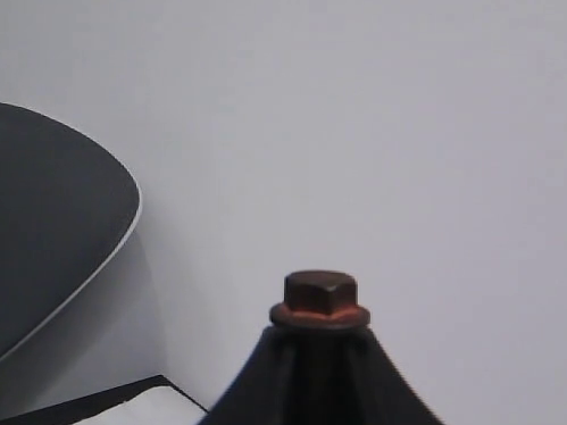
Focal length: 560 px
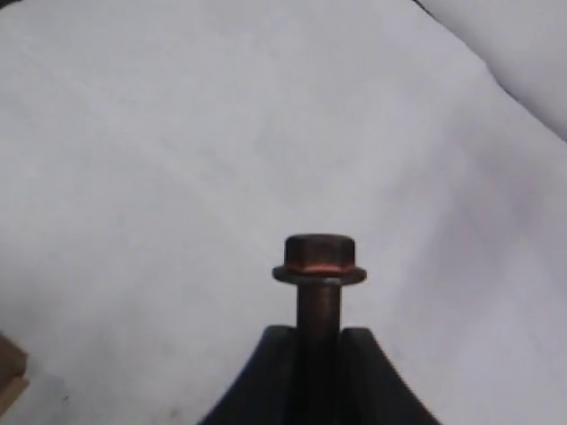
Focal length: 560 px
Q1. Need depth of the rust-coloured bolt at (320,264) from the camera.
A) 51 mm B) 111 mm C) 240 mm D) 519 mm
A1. B) 111 mm

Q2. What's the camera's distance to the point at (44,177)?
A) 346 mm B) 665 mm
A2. A) 346 mm

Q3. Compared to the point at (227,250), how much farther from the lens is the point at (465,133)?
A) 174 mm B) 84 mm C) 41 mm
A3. A) 174 mm

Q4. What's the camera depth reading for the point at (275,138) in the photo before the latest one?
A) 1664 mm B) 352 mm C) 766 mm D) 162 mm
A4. C) 766 mm

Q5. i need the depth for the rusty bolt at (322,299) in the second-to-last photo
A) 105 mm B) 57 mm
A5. A) 105 mm

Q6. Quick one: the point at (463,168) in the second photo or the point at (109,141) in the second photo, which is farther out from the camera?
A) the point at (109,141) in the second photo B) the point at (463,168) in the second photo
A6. B) the point at (463,168) in the second photo

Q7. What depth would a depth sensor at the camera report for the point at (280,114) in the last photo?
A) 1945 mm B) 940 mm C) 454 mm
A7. C) 454 mm

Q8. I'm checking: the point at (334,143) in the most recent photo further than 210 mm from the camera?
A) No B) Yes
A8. B) Yes

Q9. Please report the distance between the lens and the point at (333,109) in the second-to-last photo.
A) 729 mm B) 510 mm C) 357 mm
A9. A) 729 mm

